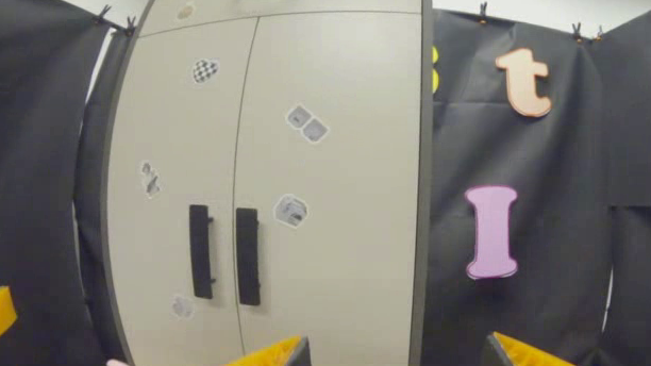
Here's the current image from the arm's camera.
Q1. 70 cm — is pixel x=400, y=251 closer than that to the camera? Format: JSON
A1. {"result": true}

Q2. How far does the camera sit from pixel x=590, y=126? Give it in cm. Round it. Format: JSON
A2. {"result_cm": 91}

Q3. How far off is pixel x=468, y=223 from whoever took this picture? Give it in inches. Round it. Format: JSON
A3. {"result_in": 37}

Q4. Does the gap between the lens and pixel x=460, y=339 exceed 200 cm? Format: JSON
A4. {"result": false}

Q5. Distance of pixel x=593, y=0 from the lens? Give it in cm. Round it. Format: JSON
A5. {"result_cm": 97}

